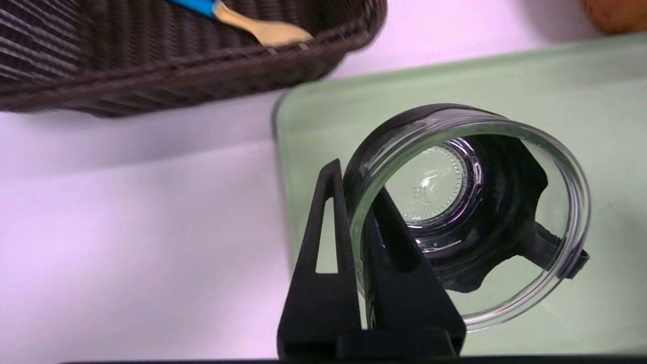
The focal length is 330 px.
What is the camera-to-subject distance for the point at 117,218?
28.6 cm

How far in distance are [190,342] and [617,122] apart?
0.415 m

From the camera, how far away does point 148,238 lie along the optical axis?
0.280m

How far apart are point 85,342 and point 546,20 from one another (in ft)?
1.683

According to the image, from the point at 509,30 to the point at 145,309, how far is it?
0.424 metres

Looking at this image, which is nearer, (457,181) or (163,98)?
(457,181)

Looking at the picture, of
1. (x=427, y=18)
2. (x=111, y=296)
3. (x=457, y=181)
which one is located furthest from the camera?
(x=427, y=18)

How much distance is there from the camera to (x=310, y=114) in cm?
30.3

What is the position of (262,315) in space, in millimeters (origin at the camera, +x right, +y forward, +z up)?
(-49, 261, -105)

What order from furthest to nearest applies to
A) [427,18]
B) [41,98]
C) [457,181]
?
[427,18] → [41,98] → [457,181]

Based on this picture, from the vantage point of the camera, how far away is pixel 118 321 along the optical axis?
263mm

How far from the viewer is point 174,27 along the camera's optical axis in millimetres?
320

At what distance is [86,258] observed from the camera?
0.911 ft

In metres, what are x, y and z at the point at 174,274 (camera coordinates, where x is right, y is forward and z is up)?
(-0.125, 0.272, -0.075)

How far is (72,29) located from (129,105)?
0.107 meters

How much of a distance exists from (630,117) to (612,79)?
0.040 meters

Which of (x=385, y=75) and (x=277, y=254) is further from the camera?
(x=385, y=75)

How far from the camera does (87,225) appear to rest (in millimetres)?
285

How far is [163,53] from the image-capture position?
0.313m

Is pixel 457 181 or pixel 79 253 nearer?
pixel 457 181

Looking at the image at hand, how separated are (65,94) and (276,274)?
0.193 m

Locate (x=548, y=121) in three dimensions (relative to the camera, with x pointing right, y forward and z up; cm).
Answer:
(20.5, 29.4, 5.7)

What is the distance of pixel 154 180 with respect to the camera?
29.4 centimetres
